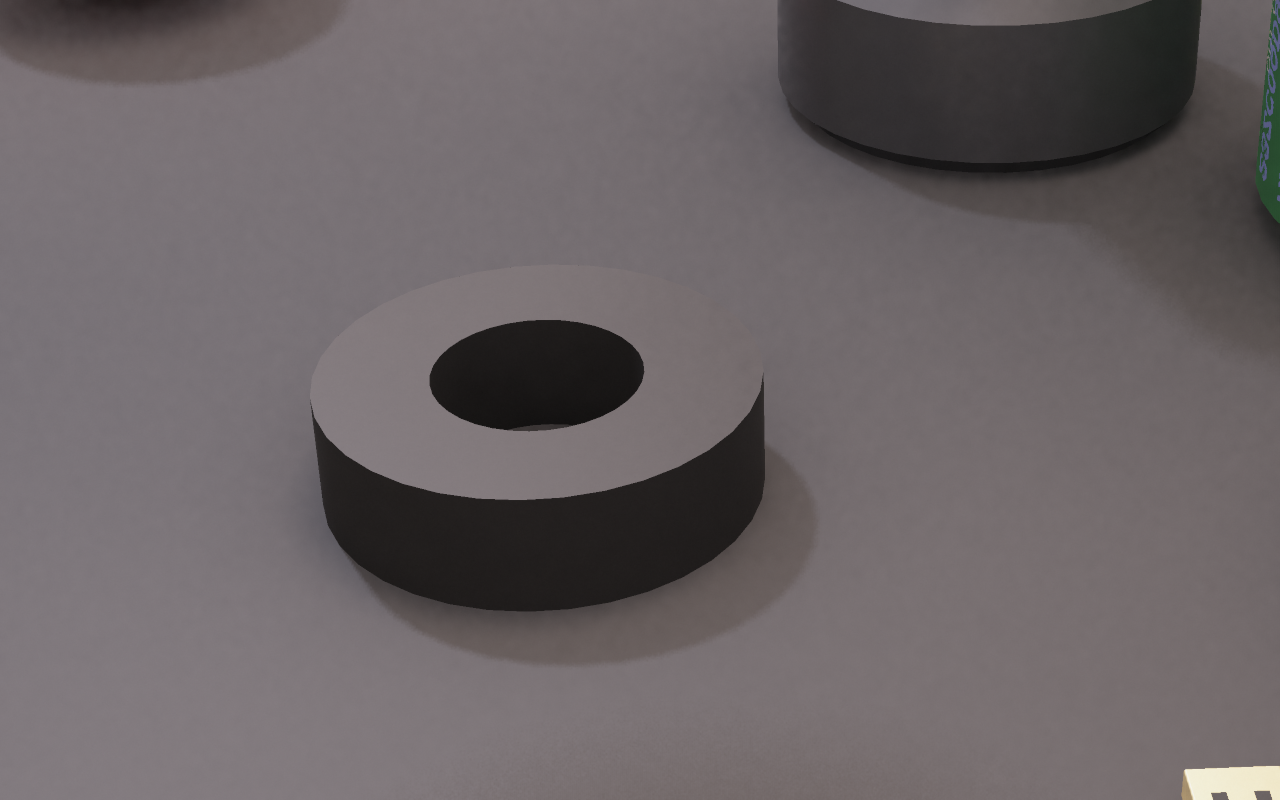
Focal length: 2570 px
What would you say the width of the roll of tape at (544, 488) is?

approximately 6.5 cm

the depth at the roll of tape at (544, 488)?

approximately 35.5 cm

